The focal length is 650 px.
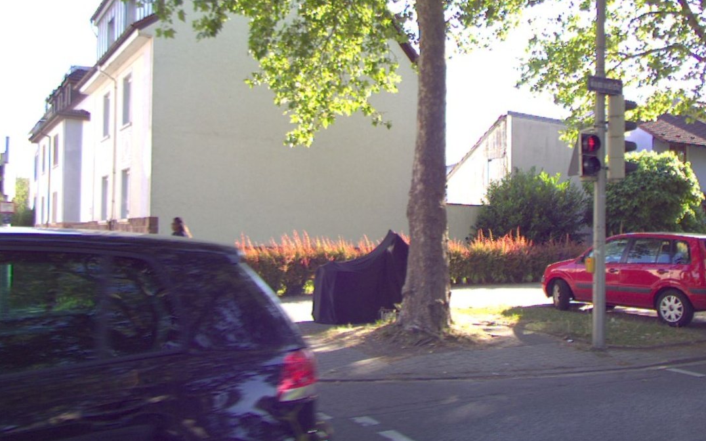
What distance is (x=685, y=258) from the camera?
10.4 metres

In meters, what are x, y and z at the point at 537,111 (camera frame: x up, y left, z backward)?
(4.58, -8.09, -27.96)

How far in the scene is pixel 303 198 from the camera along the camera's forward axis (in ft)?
71.2

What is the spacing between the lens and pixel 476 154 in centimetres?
2833

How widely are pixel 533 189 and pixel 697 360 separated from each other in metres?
17.0

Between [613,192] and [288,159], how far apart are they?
12.2 metres

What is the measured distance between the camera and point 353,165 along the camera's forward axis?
74.6ft

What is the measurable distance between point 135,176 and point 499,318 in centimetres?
1358

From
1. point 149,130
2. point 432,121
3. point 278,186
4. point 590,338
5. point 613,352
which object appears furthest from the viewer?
point 278,186

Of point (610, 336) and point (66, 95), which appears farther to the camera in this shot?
point (66, 95)

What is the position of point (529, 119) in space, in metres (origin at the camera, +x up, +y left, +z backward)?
(4.16, -7.56, -27.45)

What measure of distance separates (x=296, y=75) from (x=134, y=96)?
9802 millimetres

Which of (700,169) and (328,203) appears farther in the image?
(700,169)

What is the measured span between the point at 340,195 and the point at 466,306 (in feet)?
37.9

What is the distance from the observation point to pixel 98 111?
25188mm

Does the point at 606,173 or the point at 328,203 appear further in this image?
the point at 328,203

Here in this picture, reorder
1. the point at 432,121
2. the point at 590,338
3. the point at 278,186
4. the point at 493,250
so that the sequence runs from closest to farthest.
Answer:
the point at 590,338 < the point at 432,121 < the point at 493,250 < the point at 278,186

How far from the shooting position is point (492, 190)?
26310 millimetres

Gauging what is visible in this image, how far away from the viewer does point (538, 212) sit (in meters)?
23.9

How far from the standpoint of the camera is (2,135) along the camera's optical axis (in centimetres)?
1219

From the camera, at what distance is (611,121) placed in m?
8.45

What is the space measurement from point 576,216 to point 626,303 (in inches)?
511

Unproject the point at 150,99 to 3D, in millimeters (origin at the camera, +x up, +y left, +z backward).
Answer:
(3385, 5881, -19057)
